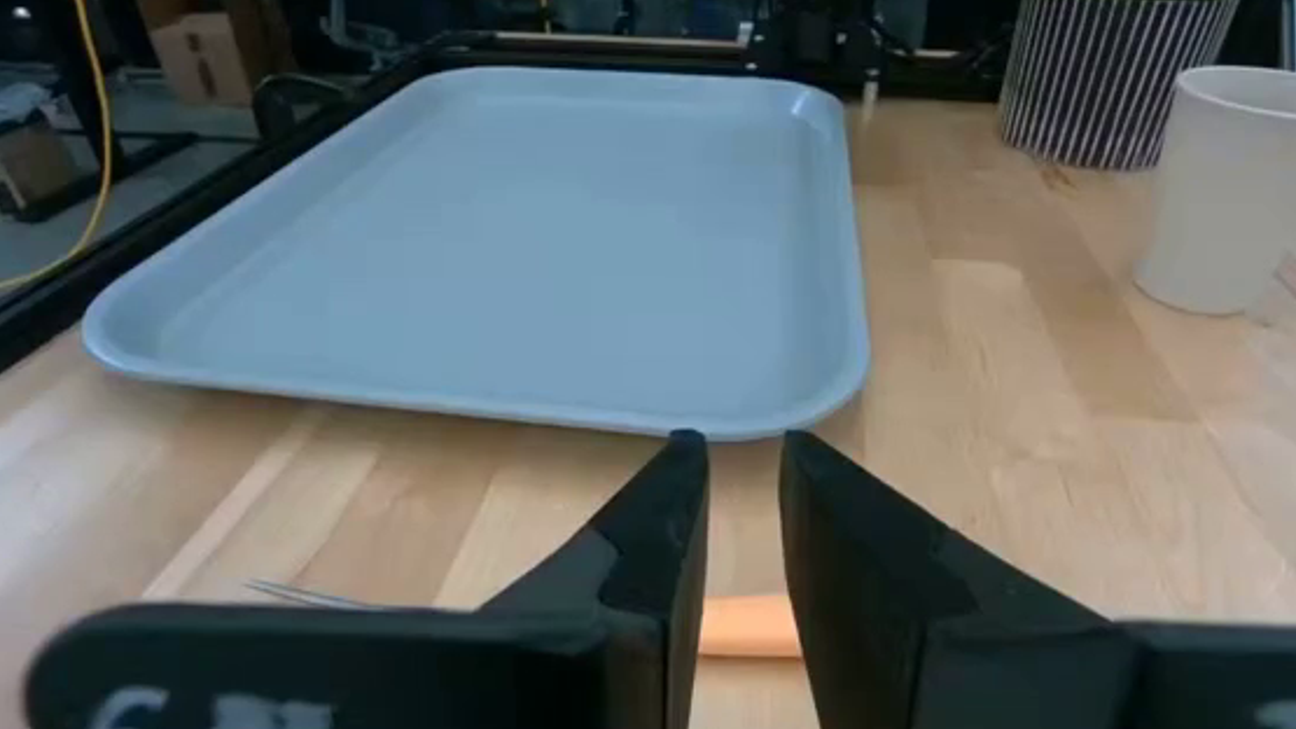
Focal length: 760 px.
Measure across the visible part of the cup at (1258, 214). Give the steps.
Real span ~ 12.2 cm
Edge pixels: (1238, 312), (1288, 74)
Apparent span = sqrt((1288 - 1238)**2 + (312 - 74)**2) = 243 px
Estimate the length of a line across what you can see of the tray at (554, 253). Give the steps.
Real span ~ 34.9 cm
Edge pixels: (192, 229), (857, 265)
Apparent span = sqrt((857 - 192)**2 + (265 - 229)**2) = 666 px
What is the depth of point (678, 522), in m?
0.074
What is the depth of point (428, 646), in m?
0.035
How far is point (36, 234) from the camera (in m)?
2.426
